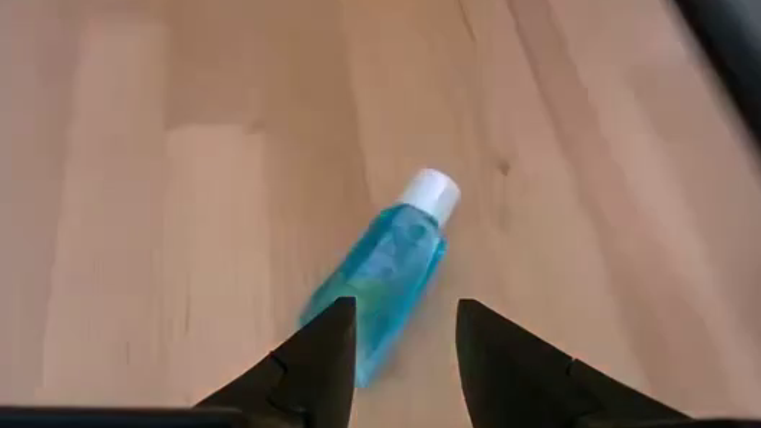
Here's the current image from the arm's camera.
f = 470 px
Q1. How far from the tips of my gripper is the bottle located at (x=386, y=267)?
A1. 76 millimetres

